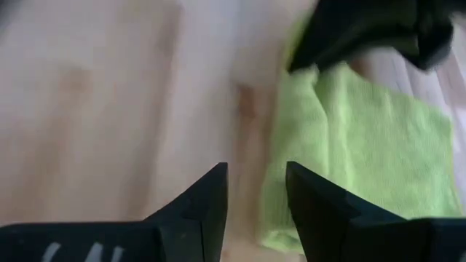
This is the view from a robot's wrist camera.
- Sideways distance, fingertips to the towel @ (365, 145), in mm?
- About 89 millimeters to the right.
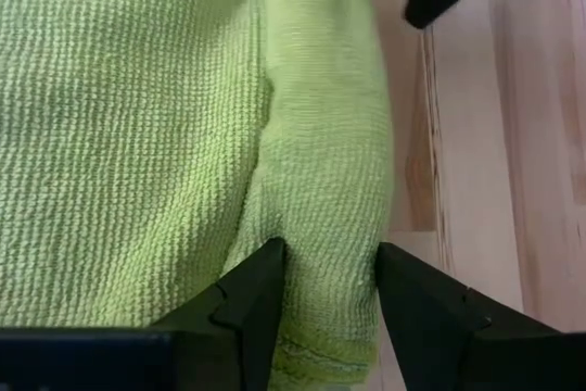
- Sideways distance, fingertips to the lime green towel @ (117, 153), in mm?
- About 67 millimeters to the left.
